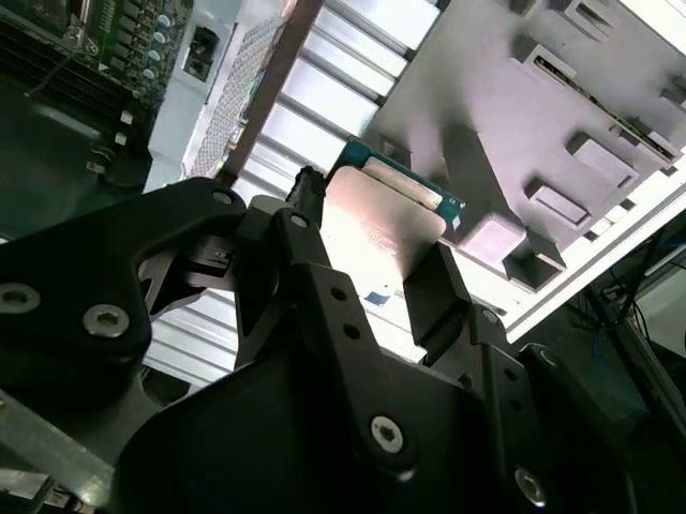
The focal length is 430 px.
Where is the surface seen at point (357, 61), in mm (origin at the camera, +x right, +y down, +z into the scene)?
(12, -145, 320)

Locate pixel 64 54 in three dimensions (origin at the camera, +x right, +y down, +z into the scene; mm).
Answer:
(-208, -150, 316)

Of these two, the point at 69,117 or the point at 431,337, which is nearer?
the point at 431,337

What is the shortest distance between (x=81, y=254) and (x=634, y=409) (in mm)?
2290

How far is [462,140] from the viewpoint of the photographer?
33.0cm

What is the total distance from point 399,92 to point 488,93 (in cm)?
6.7

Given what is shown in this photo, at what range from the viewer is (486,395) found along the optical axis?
87mm

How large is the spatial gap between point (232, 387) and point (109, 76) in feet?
1.115

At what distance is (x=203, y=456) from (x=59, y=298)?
0.107ft

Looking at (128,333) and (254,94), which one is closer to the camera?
(128,333)

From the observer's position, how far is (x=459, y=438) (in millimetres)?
79

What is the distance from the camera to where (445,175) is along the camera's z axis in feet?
1.187

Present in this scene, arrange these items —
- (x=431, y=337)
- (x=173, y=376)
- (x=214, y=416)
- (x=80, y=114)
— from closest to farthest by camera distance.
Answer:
1. (x=214, y=416)
2. (x=431, y=337)
3. (x=80, y=114)
4. (x=173, y=376)

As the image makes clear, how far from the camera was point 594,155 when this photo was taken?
1.073 feet

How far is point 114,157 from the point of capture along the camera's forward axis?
33.9 cm

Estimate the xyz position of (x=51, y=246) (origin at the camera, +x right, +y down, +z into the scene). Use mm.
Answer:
(-49, -1, 71)

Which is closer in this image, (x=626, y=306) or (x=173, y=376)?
(x=173, y=376)

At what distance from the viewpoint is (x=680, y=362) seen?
150.4cm

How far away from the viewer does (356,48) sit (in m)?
0.314

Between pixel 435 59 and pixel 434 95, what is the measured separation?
2.6 centimetres

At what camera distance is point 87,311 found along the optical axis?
0.211 feet

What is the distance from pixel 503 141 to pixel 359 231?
24.1cm

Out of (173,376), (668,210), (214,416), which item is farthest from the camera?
(173,376)
